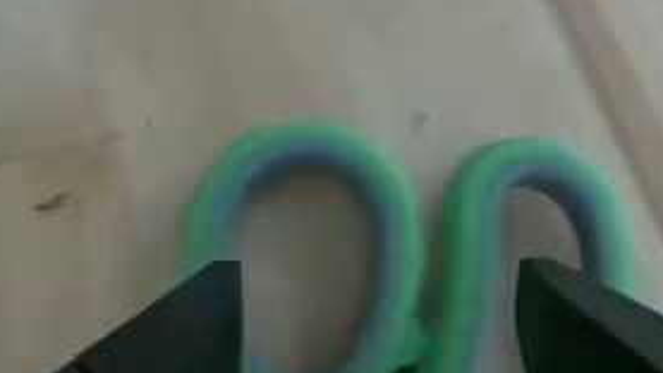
Question: From the green-handled scissors at x=376, y=319, how far is pixel x=585, y=25?
Options: 1.0 inches | 2.9 inches | 1.7 inches | 0.6 inches
Answer: 2.9 inches

Question: From pixel x=336, y=223, how far is pixel x=142, y=211?
Options: 1.3 inches | 0.7 inches
Answer: 1.3 inches

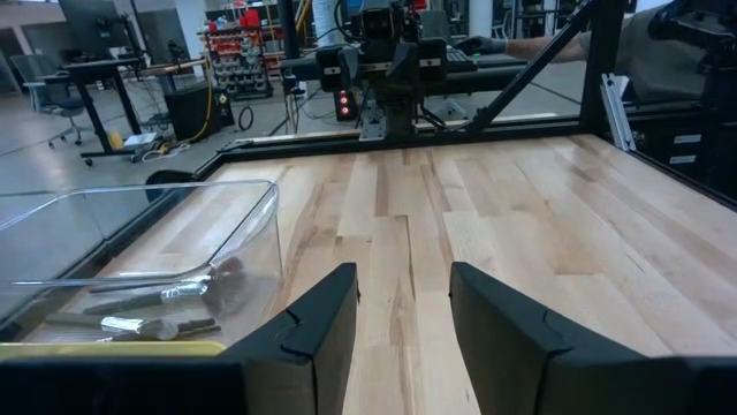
Question: From the brushes at x=149, y=300, how far is pixel x=366, y=253?
Options: 4.6 inches | 8.7 inches
Answer: 8.7 inches

Question: From pixel x=396, y=156, how far is pixel x=211, y=60?
Options: 201.0 inches | 421.0 inches | 881.8 inches
Answer: 201.0 inches

